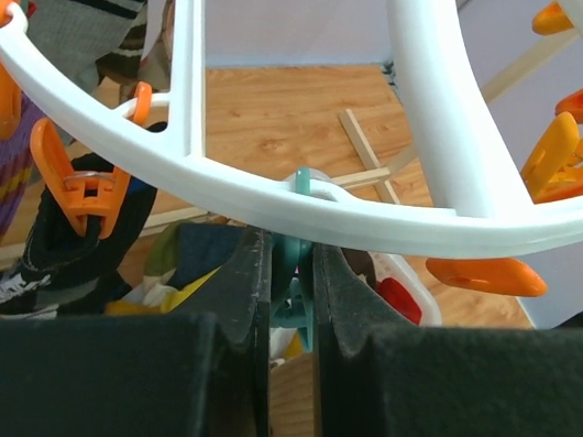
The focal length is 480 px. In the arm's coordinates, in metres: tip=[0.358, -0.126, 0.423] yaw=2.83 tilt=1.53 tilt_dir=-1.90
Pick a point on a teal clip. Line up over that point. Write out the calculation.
Teal clip: at (301, 184)
Spot straight below the gripper: (93, 429)
Gap right in the picture ≈ -0.015 m (measured parallel to the ground, though from here the point appears right of the landing spot)
Gap up in the picture ≈ -0.007 m (measured parallel to the ground, though from here the point appears above the landing spot)
Picture right, in the arm's axes = (cos(yaw), sin(yaw)) = (cos(2.83), sin(2.83)) = (-0.952, 0.307)
Picture up, in the arm's axes = (-sin(yaw), cos(yaw)) = (-0.307, -0.952)
Move = gap right · picture right + gap up · picture up = -0.015 · (-0.952, 0.307) + (-0.007) · (-0.307, -0.952) = (0.016, 0.002) m
Target = tip + move = (0.358, -0.126) + (0.016, 0.002) = (0.374, -0.124) m
Length of the move = √(0.016² + 0.002²) = 0.016 m
Lined up to begin with (within 0.02 m)? 0.016 < 0.02, so yes
